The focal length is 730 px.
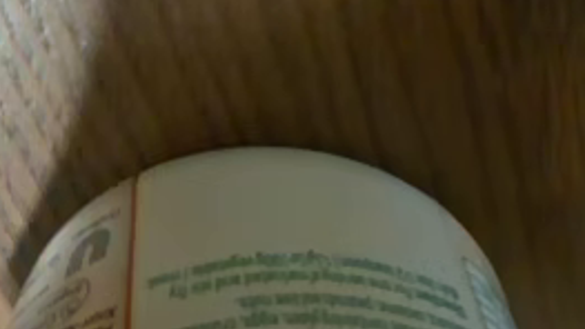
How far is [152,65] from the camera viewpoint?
0.282 ft

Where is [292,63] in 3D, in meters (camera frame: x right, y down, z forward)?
(0.000, -0.012, 0.086)

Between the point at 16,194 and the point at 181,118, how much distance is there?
0.086ft

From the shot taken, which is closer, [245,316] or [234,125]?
[245,316]

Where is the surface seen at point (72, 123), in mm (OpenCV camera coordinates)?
(-28, -5, 90)

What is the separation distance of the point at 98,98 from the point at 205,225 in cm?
2.2

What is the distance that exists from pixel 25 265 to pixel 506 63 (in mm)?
71

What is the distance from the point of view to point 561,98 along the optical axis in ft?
0.29

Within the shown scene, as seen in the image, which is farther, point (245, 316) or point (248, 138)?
point (248, 138)

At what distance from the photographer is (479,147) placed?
0.306 ft

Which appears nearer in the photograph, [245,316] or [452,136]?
[245,316]

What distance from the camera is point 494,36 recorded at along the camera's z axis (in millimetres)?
85

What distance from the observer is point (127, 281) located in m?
0.08

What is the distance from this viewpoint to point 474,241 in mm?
101

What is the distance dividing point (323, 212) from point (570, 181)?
0.04 meters

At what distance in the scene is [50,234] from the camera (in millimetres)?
100

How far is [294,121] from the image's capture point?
0.09m

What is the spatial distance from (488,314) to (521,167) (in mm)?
22

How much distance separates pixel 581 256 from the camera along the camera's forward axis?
10.4 cm

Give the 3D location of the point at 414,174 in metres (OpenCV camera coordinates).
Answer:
(0.016, 0.001, 0.095)
